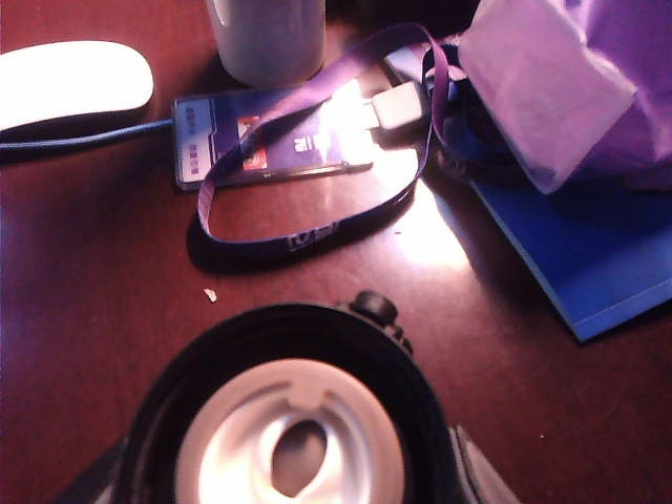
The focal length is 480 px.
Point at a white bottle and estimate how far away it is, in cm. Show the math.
Location: (269, 39)
Edges: (217, 43), (323, 43)
Size in the image = 323 - 217 = 106 px
True size ~ 6.1 cm
Depth = focal length * true size / size in the image = 480 * 6.1 / 106 = 27.6 cm
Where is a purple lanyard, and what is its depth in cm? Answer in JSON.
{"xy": [406, 34], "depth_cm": 27.8}
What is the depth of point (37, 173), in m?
0.253
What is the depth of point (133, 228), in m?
0.238
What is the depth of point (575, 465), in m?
0.186
